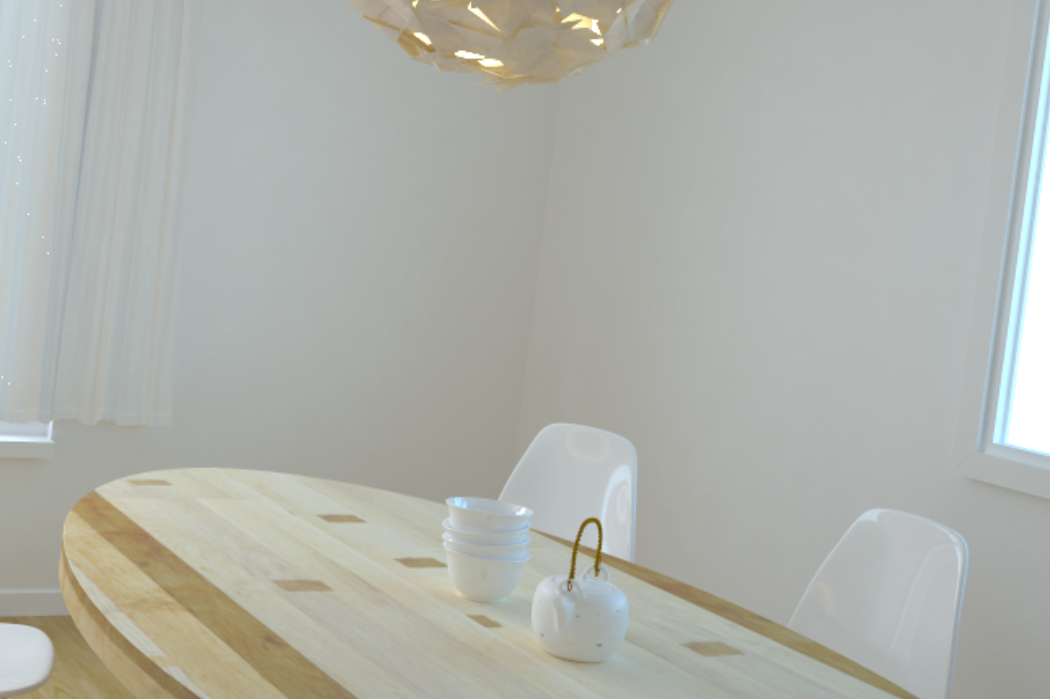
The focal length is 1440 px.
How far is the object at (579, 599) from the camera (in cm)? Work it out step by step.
Edges: (590, 516), (590, 662)
Actual size ≈ 22.4 cm
Size in the image = 662 - 516 = 146 px
Depth = focal length × actual size / size in the image = 1440 × 22.4 / 146 = 220.9 cm
